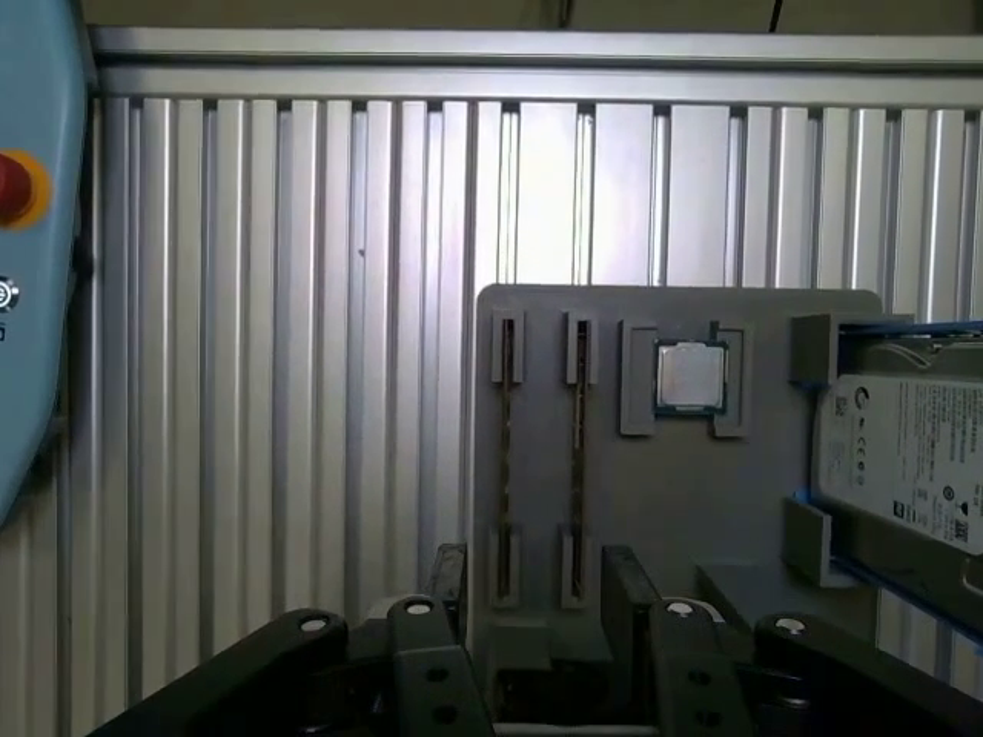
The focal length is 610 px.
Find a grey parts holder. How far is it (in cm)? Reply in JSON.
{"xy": [687, 490], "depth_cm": 31.1}
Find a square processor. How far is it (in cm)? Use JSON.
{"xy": [691, 367], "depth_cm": 29.8}
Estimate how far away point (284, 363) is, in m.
0.321
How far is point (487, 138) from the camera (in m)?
0.315
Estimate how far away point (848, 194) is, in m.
0.311
